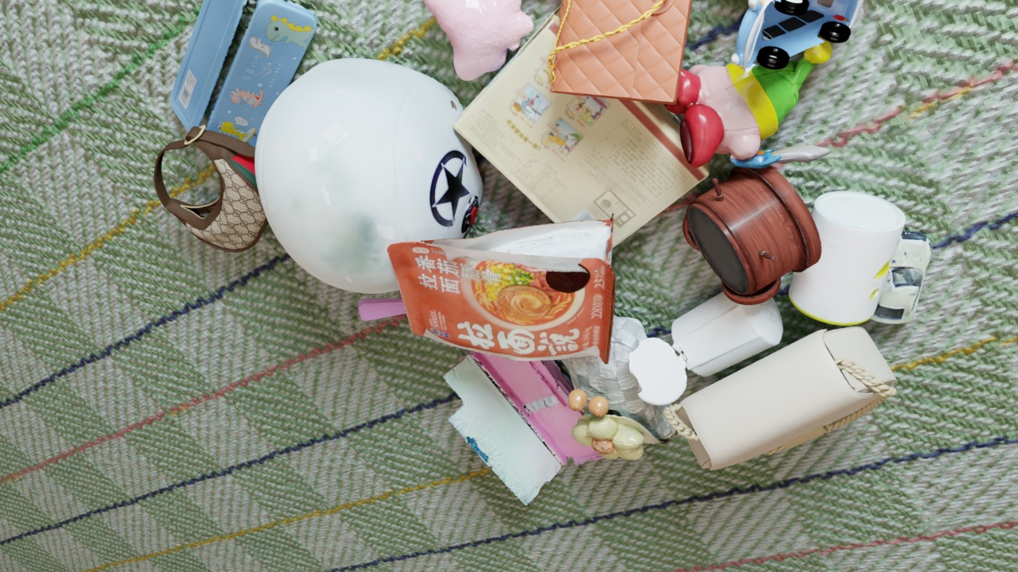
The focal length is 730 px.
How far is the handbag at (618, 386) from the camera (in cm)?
85.7
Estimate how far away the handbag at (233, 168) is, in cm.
84.8
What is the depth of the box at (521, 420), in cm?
95.6
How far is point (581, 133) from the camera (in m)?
0.69
